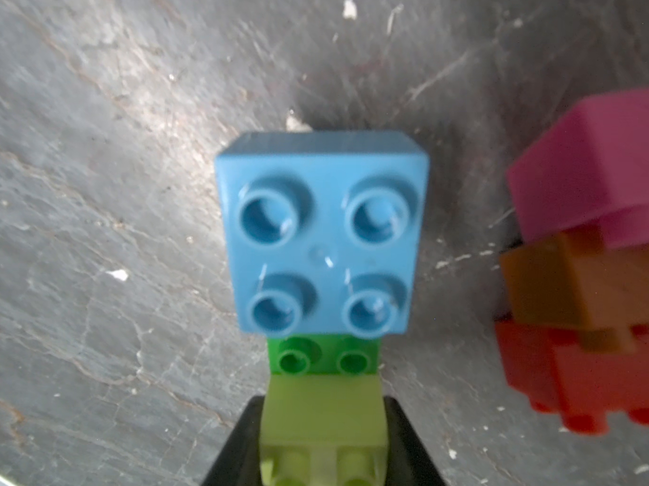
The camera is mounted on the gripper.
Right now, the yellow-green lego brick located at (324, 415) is 1.7 cm from the gripper tips.
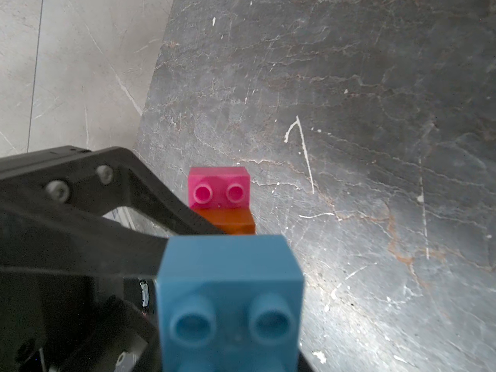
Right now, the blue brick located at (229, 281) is 4.8 cm from the gripper tips.
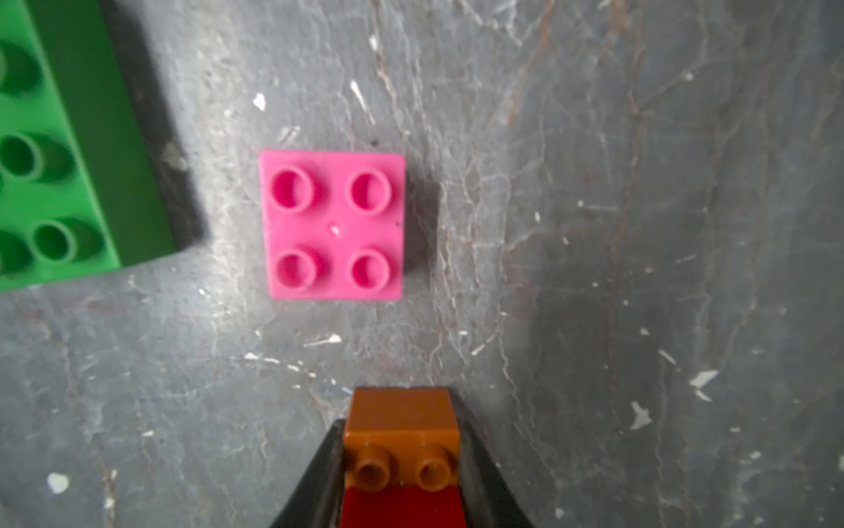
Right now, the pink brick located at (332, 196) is 7.3 cm from the gripper tips.
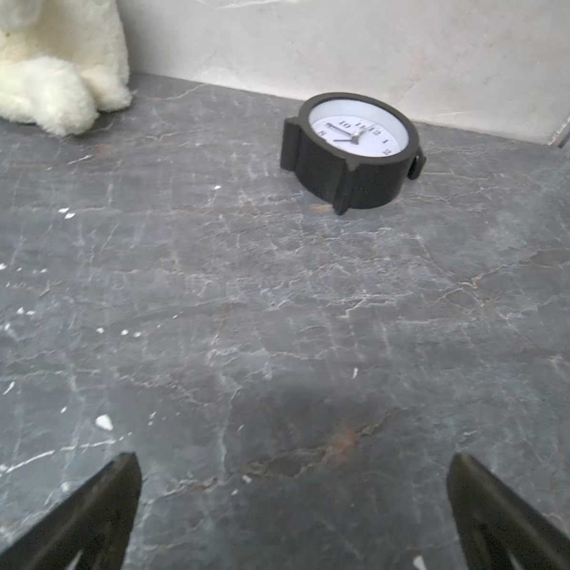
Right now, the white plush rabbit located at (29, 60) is 33.3 cm from the gripper tips.
